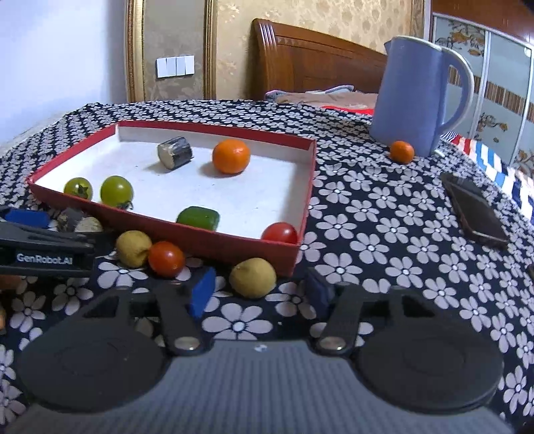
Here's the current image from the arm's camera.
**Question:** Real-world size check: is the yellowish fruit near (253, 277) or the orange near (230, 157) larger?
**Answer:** The orange

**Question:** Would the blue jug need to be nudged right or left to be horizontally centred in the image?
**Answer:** Left

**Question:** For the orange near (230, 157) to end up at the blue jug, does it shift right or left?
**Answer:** Right

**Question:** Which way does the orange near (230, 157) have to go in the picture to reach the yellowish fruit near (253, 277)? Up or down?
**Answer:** Down

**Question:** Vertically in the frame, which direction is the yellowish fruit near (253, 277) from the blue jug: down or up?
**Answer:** Down

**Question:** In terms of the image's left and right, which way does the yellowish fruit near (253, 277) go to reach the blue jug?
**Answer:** Right

